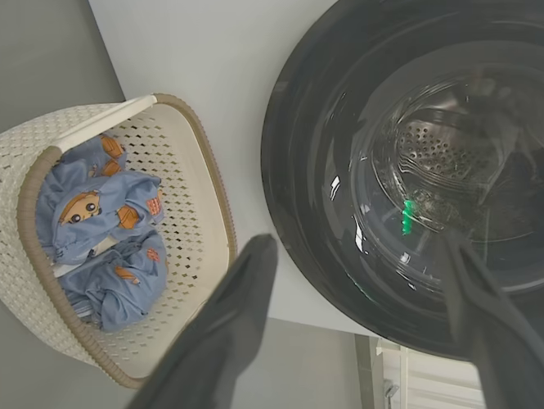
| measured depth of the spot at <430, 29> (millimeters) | 318 |
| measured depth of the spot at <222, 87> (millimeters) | 459 |
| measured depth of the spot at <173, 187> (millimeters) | 556 |
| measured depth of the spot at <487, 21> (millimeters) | 295 |
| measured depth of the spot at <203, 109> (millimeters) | 490 |
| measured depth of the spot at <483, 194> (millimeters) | 450 |
